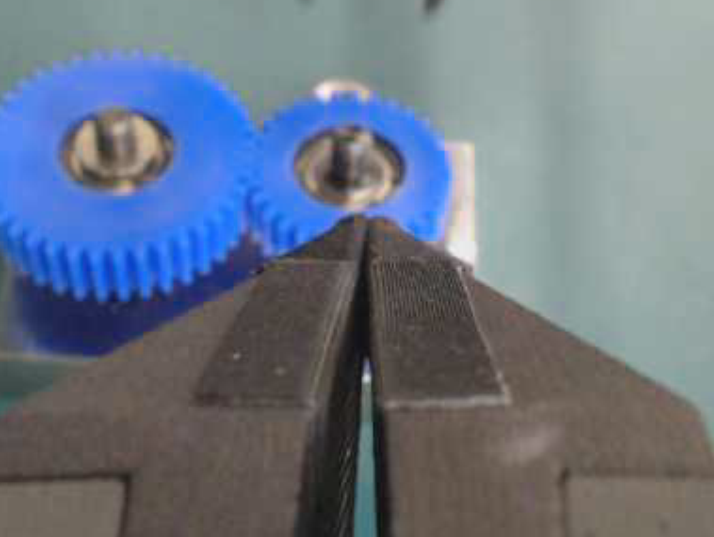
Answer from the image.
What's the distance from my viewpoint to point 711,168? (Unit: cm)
around 43.9 centimetres
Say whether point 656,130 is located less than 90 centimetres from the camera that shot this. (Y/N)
Y
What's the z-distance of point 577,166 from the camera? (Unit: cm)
around 43.6 centimetres
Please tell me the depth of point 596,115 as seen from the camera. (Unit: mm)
around 453 millimetres
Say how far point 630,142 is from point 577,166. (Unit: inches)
around 1.0 inches
